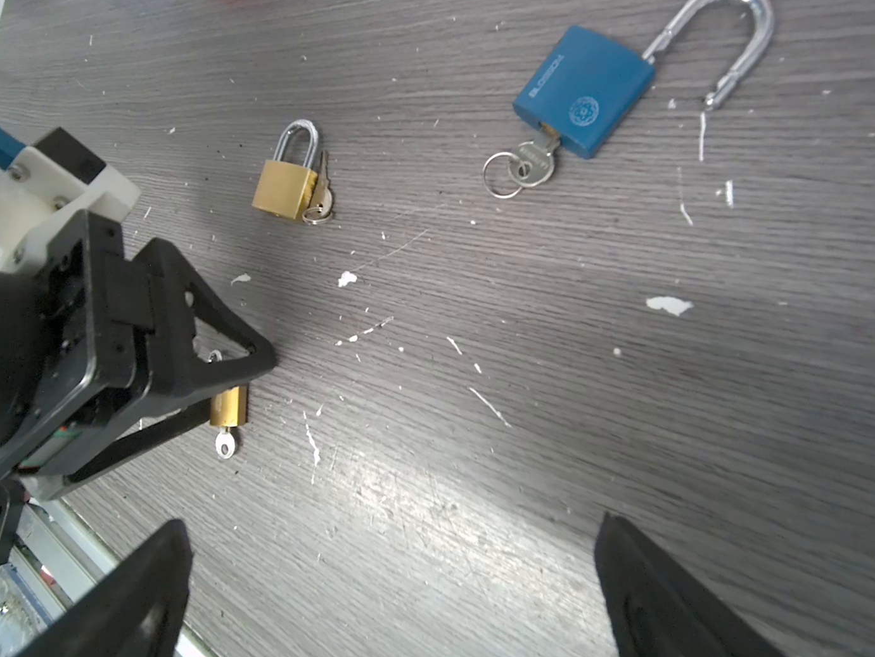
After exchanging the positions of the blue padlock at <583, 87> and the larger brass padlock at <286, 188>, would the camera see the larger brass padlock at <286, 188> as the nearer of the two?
yes

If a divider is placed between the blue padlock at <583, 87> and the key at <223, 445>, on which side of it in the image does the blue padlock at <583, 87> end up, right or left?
right

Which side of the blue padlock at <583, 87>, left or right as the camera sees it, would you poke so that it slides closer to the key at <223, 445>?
right

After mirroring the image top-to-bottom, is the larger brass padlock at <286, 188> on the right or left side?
left

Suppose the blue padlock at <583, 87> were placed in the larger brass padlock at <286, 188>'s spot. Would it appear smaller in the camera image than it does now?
yes

